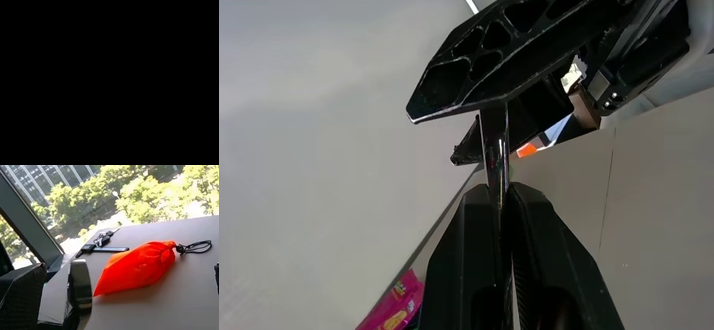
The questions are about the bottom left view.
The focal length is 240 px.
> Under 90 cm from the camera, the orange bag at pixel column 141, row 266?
Yes
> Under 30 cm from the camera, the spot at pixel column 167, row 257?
No
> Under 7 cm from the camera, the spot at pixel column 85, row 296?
No
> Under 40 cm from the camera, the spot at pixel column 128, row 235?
No
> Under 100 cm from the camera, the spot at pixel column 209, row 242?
Yes
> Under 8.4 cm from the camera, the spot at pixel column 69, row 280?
No
